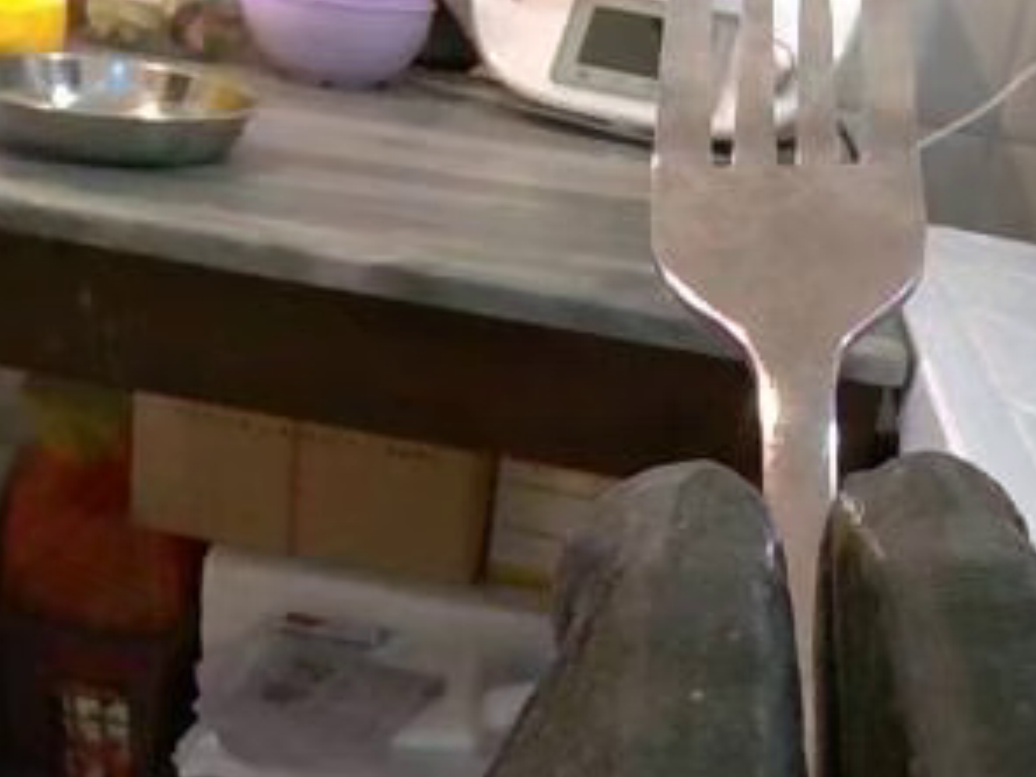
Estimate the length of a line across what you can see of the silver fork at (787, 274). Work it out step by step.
Real span ≈ 2.1 cm
Endpoints: (663, 274), (918, 274)
Span in pixels = 918 − 663 = 255 px
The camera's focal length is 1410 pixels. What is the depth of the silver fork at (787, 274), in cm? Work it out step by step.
Distance from the camera = focal length × real span ÷ span in pixels = 1410 × 2.1 ÷ 255 = 11.6 cm
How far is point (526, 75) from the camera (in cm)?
97.1
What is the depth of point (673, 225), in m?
0.121
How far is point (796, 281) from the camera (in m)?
0.117
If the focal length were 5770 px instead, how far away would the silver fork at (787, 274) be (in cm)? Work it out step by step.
Distance from the camera = focal length × real span ÷ span in pixels = 5770 × 2.1 ÷ 255 = 47.5 cm
